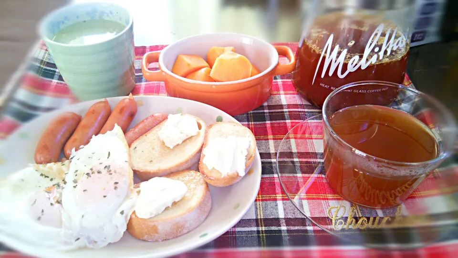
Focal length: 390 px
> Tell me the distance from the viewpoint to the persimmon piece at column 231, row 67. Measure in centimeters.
About 34.4 cm
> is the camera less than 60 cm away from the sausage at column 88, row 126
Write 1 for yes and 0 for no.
1
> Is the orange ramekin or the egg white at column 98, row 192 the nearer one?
The egg white
